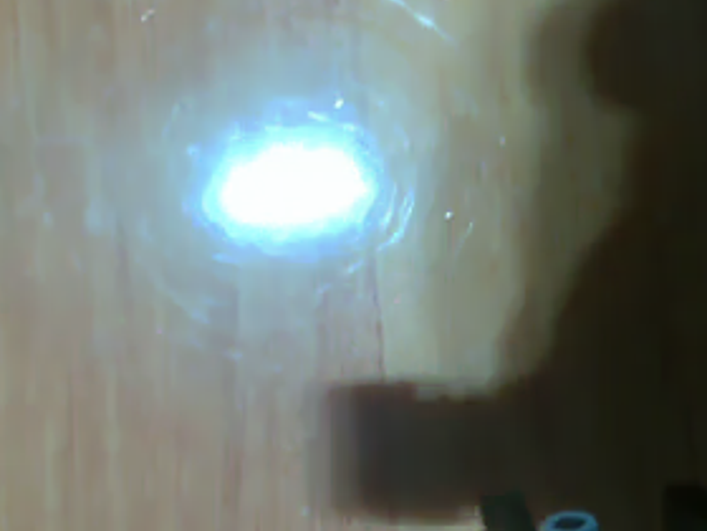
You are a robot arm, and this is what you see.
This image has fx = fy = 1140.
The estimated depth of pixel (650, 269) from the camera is 24 centimetres.
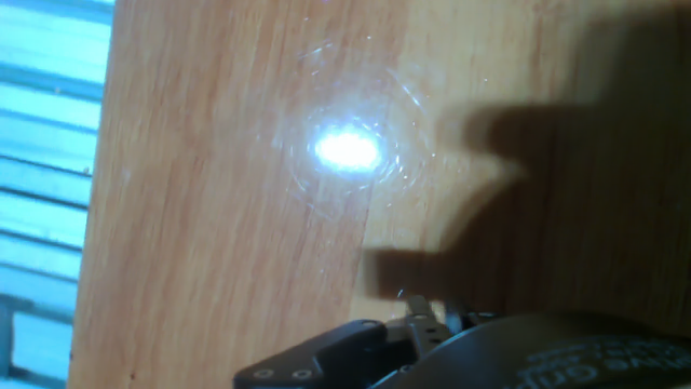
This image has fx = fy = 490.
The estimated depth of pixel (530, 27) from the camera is 26 centimetres.
